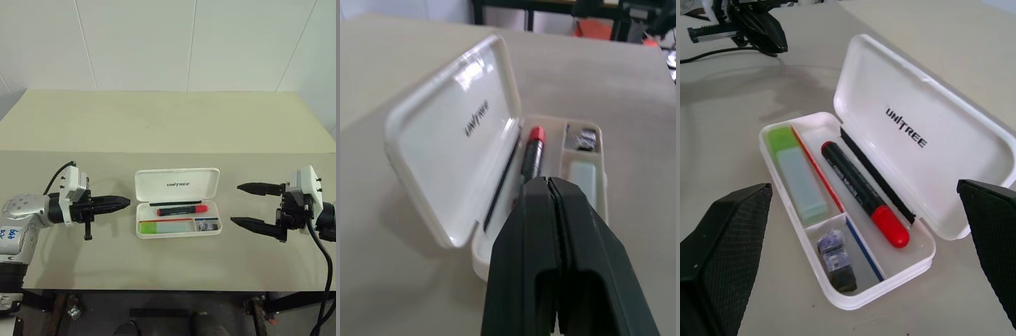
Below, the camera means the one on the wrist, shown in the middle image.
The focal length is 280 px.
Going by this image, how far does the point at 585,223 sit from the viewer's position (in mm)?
66

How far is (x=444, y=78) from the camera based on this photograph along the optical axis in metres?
0.17

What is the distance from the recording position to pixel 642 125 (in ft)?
1.10

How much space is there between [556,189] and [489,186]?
0.424 feet

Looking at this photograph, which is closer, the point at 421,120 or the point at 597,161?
the point at 421,120

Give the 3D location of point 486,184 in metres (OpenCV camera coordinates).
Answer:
(-0.016, 0.012, 0.205)

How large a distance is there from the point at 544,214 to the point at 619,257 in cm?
2.0

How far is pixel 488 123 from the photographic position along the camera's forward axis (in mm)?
234

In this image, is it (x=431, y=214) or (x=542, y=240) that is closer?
(x=542, y=240)

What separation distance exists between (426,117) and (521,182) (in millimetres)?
96

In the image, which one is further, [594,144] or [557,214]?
[594,144]

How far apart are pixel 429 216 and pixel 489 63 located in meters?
0.15

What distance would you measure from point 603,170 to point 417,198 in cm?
16.3

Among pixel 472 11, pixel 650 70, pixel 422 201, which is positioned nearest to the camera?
pixel 422 201

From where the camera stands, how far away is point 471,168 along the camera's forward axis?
7.64 inches

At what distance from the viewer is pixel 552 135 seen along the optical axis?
0.29 metres

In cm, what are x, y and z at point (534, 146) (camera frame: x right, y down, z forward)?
(2.5, -2.1, 26.1)

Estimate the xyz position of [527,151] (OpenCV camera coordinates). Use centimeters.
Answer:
(1.8, -1.5, 25.8)

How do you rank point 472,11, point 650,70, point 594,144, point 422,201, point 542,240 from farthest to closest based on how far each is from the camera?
point 472,11, point 650,70, point 594,144, point 422,201, point 542,240

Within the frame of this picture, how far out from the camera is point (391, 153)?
125mm

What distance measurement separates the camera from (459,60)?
0.18m

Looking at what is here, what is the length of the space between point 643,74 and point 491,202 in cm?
44.2

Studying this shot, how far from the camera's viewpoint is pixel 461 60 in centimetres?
18.7
